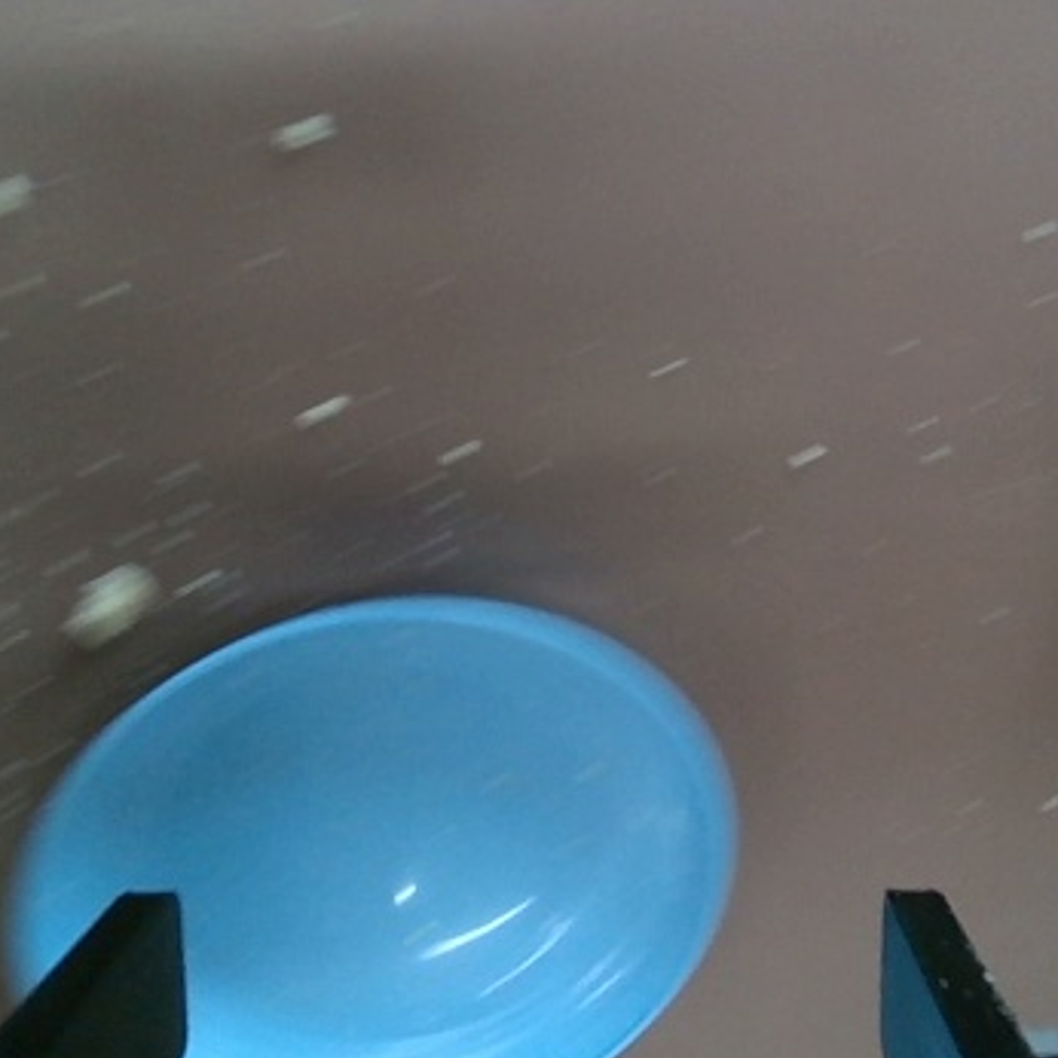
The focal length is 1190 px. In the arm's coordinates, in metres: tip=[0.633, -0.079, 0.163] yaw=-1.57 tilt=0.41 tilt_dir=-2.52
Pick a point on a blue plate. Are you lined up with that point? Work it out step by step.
Blue plate: pixel (435, 824)
Going straight down, the gripper lands at: (412, 453)
Error right in the image: about -0.004 m
Error up in the image: about -0.116 m
Image right, in the arm's axes = (cos(yaw), sin(yaw)) = (cos(-1.57), sin(-1.57)) = (0.001, -1.000)
Image up, in the arm's axes = (-sin(yaw), cos(yaw)) = (1.000, 0.001)
Move = error right * image right + error up * image up = -0.004 * (0.001, -1.000) + (-0.116) * (1.000, 0.001) = (-0.116, 0.004) m
New position = tip + move = (0.633, -0.079) + (-0.116, 0.004) = (0.517, -0.075) m
Length of the move = sqrt((-0.116)^2 + 0.004^2) = 0.116 m
Lined up (within 0.02 m)? 0.116 >= 0.02, so no
